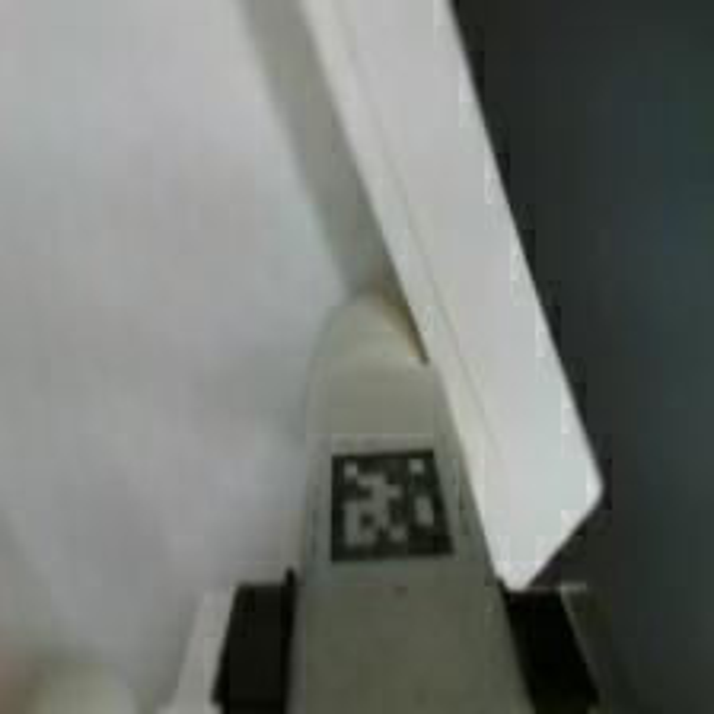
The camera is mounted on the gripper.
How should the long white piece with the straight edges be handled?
Grip it gently and keep it steady.
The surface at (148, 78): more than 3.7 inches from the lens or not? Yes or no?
Yes
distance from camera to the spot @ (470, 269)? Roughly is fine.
Maybe 5 inches.
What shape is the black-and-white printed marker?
The printed marker is square.
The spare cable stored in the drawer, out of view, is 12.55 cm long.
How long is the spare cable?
The spare cable is 12.55 cm long.
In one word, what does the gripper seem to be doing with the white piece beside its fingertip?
Touching
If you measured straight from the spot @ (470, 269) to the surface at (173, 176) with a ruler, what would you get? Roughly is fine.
It comes to 3 inches.
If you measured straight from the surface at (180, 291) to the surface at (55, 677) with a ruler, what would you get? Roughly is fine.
Close to 3 inches.
